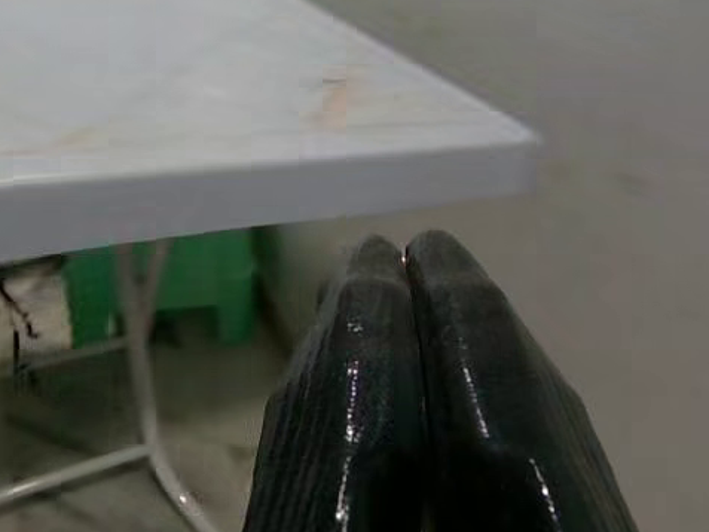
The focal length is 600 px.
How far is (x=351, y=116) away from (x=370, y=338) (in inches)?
11.93

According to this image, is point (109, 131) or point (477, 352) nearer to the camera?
point (477, 352)

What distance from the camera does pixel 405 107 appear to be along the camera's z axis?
1.260 ft

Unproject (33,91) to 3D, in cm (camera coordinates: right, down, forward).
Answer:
(-16.9, -9.2, 30.7)

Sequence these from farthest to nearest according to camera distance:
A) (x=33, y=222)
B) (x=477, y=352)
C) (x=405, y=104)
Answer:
(x=405, y=104) > (x=33, y=222) > (x=477, y=352)

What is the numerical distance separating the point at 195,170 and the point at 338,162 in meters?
0.073

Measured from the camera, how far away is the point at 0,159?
246 mm

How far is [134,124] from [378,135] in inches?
5.12

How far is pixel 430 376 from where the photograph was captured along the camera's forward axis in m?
0.068

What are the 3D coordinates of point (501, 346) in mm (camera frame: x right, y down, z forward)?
(16, 9, 67)

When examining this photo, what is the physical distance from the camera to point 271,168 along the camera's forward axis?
0.295m

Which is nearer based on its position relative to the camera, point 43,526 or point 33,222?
point 33,222

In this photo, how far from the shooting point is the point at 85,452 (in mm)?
951

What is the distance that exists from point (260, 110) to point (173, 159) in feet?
0.248

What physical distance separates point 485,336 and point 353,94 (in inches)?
13.43

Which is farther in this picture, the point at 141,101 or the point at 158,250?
the point at 158,250

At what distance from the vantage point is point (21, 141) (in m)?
0.261

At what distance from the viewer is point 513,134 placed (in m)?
0.380

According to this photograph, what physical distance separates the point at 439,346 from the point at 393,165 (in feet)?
0.888

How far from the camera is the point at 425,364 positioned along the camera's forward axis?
2.76 inches

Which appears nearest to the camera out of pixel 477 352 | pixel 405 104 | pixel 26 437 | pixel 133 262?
pixel 477 352

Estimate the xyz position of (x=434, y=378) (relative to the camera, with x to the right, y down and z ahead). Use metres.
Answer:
(0.009, 0.012, 0.067)

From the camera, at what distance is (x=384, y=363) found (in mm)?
65
